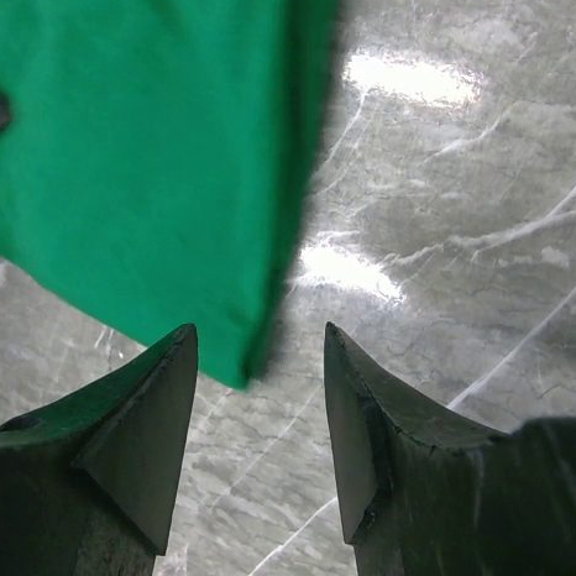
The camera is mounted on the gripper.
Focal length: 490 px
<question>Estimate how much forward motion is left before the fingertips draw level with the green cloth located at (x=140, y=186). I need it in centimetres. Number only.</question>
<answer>8.6</answer>
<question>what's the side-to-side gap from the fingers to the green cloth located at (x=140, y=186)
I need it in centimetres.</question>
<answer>left: 5.5</answer>
